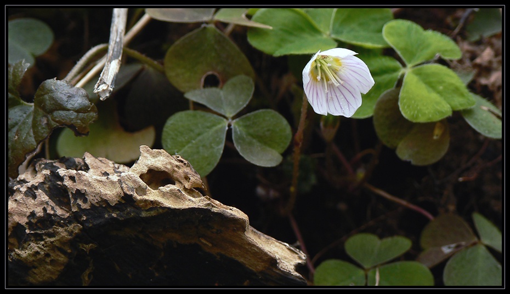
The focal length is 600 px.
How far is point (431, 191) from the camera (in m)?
0.20
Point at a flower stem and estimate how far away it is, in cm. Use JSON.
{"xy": [296, 155], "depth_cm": 16.5}
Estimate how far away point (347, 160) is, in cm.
21.4
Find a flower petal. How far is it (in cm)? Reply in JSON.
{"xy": [316, 96], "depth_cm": 15.2}
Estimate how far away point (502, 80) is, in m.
0.19
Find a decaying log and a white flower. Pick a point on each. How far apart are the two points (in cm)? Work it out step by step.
Decaying log: at (134, 229), depth ~ 13.7 cm
White flower: at (336, 82), depth ~ 15.5 cm
Offset across the image ~ 6.0 cm
Depth offset = 15.5 - 13.7 = 1.8 cm
Distance = sqrt(offset across the image**2 + depth offset**2) = sqrt(6.0**2 + 1.8**2) = 6.3 cm
